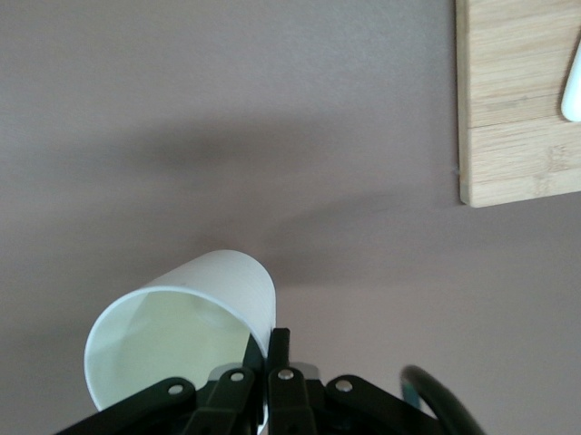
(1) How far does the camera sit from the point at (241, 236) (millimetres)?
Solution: 254 millimetres.
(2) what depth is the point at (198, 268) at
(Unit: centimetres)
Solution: 16.5 centimetres.
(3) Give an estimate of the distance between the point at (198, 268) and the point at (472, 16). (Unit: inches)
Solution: 8.1 inches.
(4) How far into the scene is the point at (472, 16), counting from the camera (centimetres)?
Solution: 20.0 centimetres.
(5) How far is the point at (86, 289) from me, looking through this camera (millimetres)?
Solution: 264 millimetres.
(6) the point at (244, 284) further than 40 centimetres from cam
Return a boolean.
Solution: False
